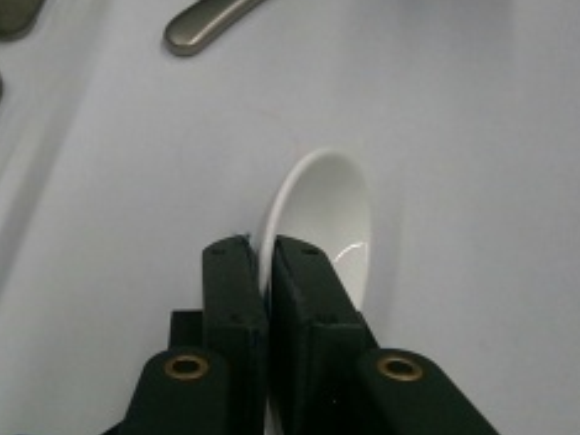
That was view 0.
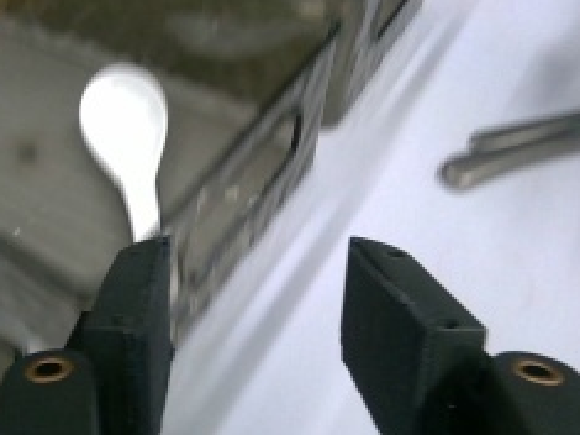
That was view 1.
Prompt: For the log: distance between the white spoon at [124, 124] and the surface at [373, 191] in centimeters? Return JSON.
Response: {"value_cm": 12.5}

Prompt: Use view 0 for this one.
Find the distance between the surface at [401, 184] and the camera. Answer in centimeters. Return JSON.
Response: {"value_cm": 17.2}

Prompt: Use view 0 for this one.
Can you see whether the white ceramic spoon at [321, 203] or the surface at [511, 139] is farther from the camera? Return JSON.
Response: {"value": "surface at [511, 139]"}

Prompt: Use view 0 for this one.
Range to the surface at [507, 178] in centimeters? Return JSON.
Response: {"value_cm": 17.3}

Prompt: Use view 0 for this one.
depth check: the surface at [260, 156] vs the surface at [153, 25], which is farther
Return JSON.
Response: {"value": "surface at [153, 25]"}

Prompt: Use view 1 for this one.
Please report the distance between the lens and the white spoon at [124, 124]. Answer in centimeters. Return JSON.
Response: {"value_cm": 25.8}

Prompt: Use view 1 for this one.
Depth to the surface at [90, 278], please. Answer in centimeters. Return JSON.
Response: {"value_cm": 21.9}

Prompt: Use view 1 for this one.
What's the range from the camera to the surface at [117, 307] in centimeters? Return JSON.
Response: {"value_cm": 7.6}

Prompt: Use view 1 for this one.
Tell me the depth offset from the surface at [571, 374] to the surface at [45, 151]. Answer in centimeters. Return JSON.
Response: {"value_cm": 19.2}

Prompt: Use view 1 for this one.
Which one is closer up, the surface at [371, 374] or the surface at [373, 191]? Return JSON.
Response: {"value": "surface at [371, 374]"}

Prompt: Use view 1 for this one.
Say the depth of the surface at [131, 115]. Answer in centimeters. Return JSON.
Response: {"value_cm": 26.0}

